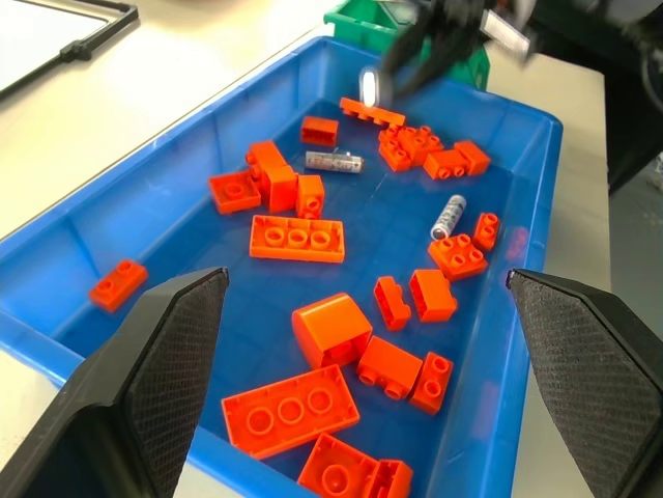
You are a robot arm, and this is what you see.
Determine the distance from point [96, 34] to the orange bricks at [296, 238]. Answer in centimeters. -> 33.9
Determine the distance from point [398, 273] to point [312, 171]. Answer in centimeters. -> 11.1
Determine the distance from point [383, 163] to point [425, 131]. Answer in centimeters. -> 4.9
